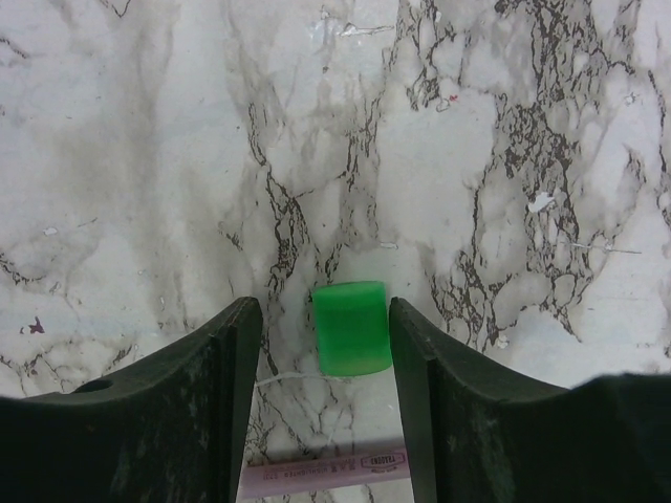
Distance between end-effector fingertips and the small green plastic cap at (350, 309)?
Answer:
Estimated at 1.2 cm.
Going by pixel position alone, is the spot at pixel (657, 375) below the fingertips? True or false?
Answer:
True.
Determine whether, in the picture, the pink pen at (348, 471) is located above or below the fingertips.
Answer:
In the picture, the pink pen at (348, 471) is below the fingertips.
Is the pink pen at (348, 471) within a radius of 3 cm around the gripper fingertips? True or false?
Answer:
False
